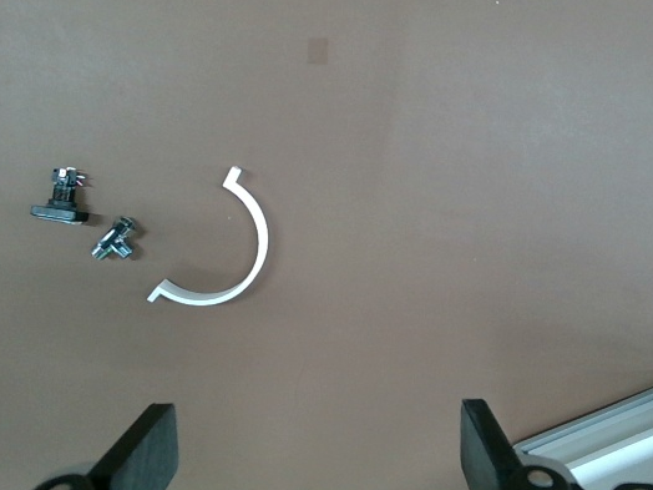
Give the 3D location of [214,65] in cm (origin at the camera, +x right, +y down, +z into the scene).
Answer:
(-13.1, -21.1, 56.7)

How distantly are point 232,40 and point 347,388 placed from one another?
0.452 meters

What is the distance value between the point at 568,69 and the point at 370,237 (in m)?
0.310

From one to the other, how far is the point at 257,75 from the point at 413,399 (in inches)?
17.78

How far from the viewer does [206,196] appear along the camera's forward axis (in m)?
0.595

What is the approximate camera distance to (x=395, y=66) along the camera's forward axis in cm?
55.8

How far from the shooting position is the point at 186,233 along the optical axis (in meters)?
0.605

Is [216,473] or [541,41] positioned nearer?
[541,41]

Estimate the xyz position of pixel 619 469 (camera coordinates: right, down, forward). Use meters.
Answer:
(0.336, 0.257, 0.539)

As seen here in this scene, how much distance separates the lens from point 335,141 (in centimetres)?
57.7

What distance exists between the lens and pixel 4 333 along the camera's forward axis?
0.637 metres

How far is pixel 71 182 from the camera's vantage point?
23.33 inches

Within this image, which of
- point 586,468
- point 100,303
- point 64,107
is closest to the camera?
point 586,468

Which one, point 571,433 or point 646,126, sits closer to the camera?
point 646,126

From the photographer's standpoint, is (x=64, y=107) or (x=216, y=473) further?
(x=216, y=473)

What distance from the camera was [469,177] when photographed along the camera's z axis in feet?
1.895

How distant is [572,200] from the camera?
0.578 m

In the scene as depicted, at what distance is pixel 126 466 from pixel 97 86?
0.561 meters

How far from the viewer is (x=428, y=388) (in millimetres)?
629

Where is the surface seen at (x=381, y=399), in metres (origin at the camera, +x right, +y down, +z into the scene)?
(0.073, 0.202, 0.635)

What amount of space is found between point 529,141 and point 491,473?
1.732ft

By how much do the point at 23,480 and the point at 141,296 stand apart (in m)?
0.309

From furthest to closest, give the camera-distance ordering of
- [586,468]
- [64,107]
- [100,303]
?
[100,303]
[64,107]
[586,468]
